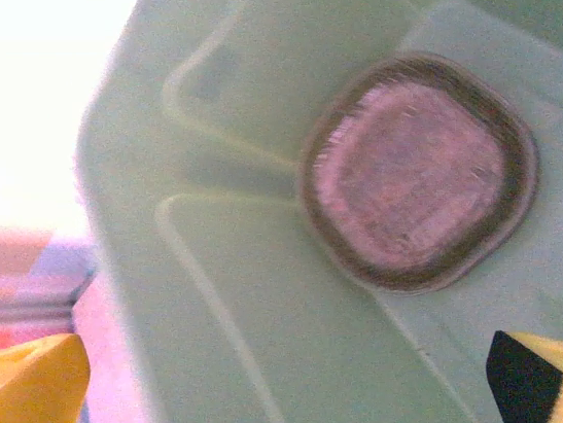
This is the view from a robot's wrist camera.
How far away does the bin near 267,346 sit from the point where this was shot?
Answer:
About 0.206 m
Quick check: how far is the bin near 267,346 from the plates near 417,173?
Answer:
About 0.153 m
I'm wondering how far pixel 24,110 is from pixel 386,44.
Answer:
About 0.342 m
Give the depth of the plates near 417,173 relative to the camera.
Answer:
About 0.274 m
